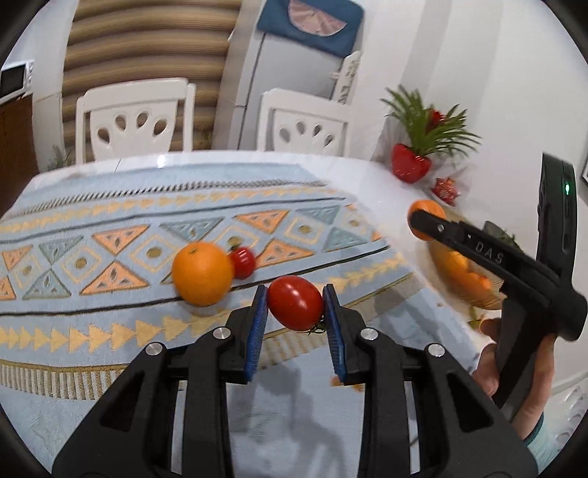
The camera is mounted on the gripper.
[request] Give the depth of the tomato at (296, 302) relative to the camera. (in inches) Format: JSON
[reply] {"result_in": 4.3}
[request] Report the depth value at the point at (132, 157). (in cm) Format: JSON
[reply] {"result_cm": 40.4}
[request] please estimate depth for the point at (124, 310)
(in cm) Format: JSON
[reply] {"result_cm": 16.4}
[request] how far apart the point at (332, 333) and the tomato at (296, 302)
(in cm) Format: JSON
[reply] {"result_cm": 2.6}
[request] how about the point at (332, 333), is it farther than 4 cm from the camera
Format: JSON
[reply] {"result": true}
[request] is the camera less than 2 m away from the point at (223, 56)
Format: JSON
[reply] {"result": true}
